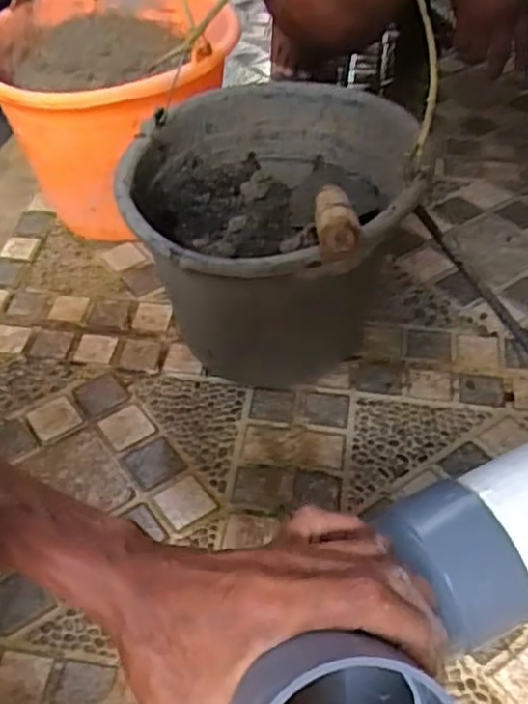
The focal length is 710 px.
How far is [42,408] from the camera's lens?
27.54 inches

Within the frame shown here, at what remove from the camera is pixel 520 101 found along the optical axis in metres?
1.124

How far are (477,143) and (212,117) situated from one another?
0.496m

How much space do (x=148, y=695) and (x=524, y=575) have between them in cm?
22.3

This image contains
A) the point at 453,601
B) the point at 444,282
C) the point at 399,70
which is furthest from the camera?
the point at 399,70

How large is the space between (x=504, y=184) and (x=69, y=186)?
0.559 m

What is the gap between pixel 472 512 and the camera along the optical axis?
1.359ft

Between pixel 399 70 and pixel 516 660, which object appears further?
pixel 399 70

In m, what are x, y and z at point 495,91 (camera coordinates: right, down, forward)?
(0.345, -0.388, 1.110)

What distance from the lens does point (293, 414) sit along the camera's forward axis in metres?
0.694

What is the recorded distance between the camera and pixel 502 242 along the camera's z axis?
0.881 m

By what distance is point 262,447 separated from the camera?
66.6 cm

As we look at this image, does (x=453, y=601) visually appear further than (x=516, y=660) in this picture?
No

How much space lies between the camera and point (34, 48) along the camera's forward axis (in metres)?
0.865

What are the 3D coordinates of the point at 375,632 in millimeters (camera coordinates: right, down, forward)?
(49, 123, 306)

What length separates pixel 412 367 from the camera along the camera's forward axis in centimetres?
74.5

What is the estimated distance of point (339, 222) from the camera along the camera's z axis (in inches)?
19.39

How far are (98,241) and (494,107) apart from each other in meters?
0.642

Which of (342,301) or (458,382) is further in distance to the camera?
(458,382)

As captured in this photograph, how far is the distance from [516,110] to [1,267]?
0.779 meters

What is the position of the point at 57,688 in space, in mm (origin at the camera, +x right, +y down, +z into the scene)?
(-155, 252, 506)

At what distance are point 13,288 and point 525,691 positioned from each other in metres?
0.664

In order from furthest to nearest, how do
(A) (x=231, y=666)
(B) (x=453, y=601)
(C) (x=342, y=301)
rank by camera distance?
(C) (x=342, y=301) → (B) (x=453, y=601) → (A) (x=231, y=666)
